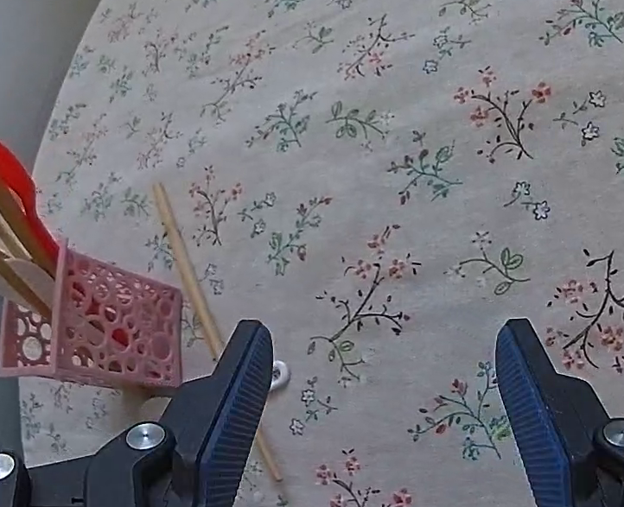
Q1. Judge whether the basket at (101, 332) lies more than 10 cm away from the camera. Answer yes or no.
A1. Yes

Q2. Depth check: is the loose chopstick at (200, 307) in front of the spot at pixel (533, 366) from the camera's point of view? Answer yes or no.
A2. No

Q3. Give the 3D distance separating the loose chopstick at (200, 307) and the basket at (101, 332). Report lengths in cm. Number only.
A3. 6.9

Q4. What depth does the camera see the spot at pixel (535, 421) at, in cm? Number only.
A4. 8.2

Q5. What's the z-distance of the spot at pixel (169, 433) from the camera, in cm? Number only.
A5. 8.5

